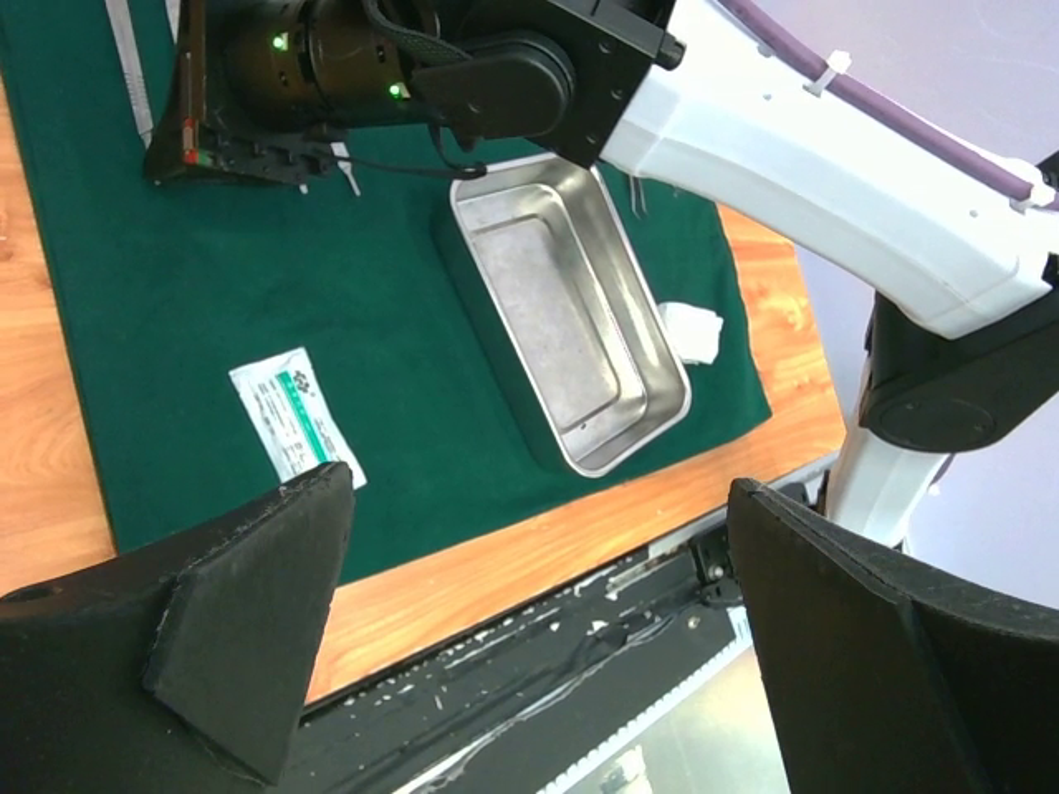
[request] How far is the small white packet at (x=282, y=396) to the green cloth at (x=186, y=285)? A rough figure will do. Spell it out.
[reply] Eight centimetres
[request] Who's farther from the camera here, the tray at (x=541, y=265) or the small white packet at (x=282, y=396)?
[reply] The tray
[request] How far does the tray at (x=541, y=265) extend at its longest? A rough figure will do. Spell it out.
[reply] Twenty-four centimetres
